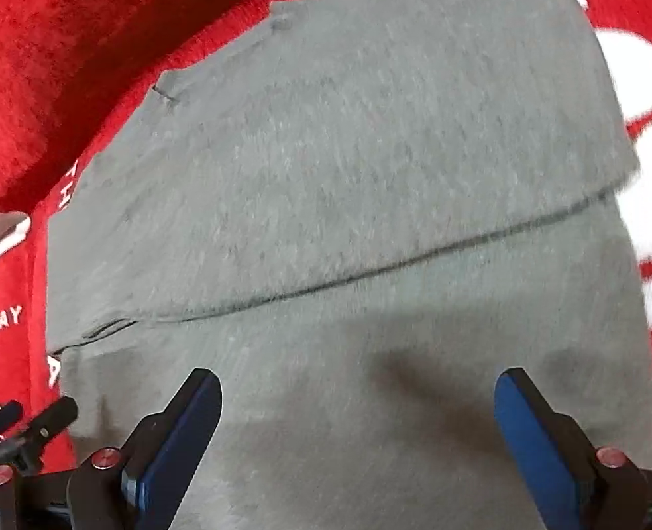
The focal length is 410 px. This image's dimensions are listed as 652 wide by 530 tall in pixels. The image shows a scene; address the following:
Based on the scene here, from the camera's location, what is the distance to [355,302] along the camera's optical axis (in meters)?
0.184

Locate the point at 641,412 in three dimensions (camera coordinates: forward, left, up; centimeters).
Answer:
(12.0, -12.6, -6.0)

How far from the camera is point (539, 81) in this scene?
15.9 cm

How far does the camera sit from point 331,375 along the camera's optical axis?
182 mm

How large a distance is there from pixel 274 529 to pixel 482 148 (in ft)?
0.706

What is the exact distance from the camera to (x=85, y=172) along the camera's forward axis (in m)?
0.359

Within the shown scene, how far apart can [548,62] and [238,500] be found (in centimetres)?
27.9

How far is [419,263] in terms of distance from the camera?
0.174 m

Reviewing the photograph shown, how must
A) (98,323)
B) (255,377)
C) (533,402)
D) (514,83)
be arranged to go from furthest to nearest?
1. (98,323)
2. (255,377)
3. (514,83)
4. (533,402)

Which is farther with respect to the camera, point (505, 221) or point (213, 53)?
point (213, 53)

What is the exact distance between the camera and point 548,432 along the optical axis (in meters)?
0.076

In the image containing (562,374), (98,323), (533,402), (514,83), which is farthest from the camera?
(98,323)

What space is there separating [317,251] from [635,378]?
0.153 m

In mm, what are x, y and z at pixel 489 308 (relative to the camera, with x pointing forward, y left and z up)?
(156, -66, -18)

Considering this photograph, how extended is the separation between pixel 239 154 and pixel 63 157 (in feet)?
1.038

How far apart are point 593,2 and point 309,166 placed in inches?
7.86

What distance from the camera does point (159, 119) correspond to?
12.05 inches

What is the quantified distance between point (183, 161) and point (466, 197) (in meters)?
0.195

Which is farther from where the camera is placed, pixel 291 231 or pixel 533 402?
pixel 291 231

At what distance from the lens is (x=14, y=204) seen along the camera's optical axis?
46.1 cm

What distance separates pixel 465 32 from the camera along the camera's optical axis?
0.187 meters

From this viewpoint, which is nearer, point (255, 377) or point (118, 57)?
point (255, 377)

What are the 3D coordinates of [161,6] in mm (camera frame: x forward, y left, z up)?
(263, 138, 208)
